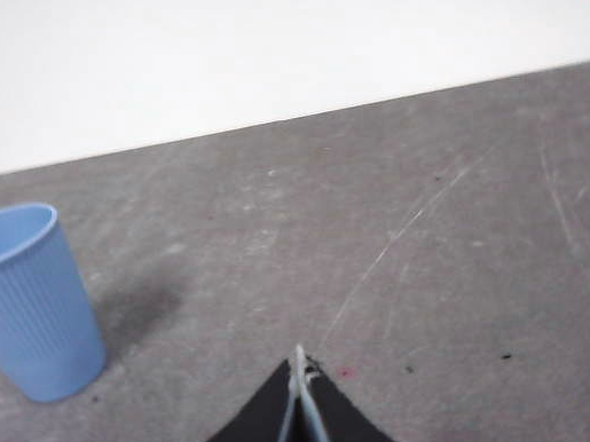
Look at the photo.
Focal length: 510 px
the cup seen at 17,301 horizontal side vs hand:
Left.
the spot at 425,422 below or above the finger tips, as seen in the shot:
Below.
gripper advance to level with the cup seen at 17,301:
142 mm.
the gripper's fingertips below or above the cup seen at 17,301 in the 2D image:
Below.
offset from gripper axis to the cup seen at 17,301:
152 mm left, then 44 mm down.
